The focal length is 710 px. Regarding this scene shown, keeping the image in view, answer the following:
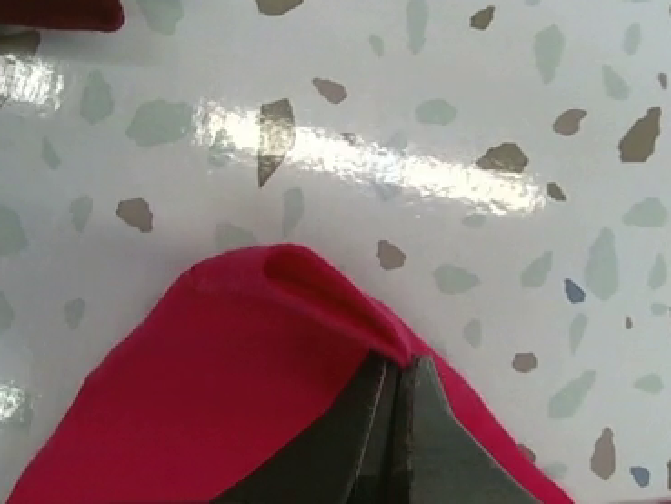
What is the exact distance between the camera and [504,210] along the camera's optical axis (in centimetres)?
24.1

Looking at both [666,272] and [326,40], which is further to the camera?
[666,272]

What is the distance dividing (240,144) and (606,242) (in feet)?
0.45

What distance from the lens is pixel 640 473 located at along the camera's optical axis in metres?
0.27

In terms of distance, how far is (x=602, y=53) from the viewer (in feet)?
0.80

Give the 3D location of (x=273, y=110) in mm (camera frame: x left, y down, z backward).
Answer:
(18, -43, -219)

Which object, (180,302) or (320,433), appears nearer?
(320,433)

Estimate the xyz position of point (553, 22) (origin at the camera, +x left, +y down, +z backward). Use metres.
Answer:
(-0.076, -0.080, -0.238)

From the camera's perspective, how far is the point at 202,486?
0.22 meters

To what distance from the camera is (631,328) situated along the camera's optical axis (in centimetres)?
26.0

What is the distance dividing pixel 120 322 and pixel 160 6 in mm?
91

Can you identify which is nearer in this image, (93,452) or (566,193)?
(93,452)

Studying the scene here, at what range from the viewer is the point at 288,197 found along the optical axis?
0.22 metres

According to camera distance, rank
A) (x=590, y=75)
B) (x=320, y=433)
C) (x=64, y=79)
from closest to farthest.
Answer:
(x=320, y=433), (x=64, y=79), (x=590, y=75)

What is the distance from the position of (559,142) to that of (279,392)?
128mm

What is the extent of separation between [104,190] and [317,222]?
62mm

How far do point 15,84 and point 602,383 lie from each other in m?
0.22

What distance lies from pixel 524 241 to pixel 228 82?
11.2cm

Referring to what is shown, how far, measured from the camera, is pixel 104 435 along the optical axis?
21.5 centimetres

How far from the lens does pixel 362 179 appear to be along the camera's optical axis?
228 mm

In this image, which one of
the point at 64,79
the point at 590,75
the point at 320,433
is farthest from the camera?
the point at 590,75

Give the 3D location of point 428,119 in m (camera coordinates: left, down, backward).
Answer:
(-0.031, -0.044, -0.231)

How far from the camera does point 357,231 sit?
23.0cm
